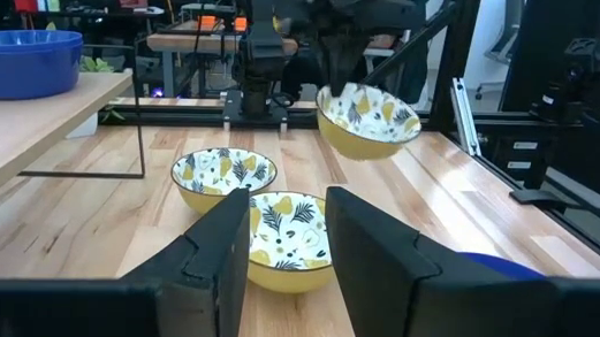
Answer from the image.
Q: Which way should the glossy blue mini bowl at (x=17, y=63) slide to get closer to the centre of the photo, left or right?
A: right
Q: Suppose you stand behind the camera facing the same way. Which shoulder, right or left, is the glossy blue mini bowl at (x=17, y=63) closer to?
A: left
